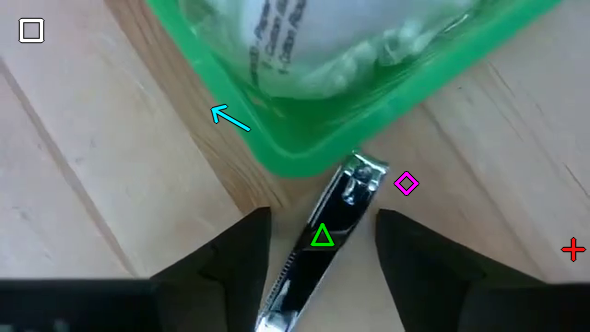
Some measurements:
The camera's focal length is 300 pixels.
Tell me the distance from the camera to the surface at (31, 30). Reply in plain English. The distance from the camera to the surface at (31, 30) is 10 cm.
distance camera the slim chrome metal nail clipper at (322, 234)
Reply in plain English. From the lens, the slim chrome metal nail clipper at (322, 234) is about 10 cm away.
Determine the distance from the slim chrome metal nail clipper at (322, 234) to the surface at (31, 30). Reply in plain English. distance from the slim chrome metal nail clipper at (322, 234) to the surface at (31, 30) is roughly 12 cm
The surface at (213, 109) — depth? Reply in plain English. The surface at (213, 109) has a depth from the camera of 10 cm.
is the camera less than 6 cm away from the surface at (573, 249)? nope
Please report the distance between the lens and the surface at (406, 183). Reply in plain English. The distance between the lens and the surface at (406, 183) is 10 cm.
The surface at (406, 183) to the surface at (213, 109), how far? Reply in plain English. A straight line from the surface at (406, 183) to the surface at (213, 109) would be 7 cm long.
